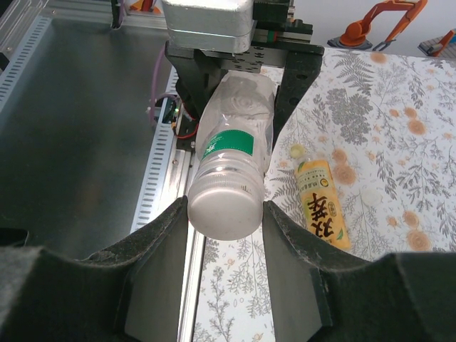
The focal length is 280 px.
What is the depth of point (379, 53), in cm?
71.8
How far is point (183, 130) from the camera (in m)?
0.57
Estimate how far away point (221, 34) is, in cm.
13.2
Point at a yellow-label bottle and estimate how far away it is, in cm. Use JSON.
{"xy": [323, 215], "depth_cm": 45.3}
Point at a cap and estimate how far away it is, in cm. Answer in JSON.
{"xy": [225, 199], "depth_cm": 13.7}
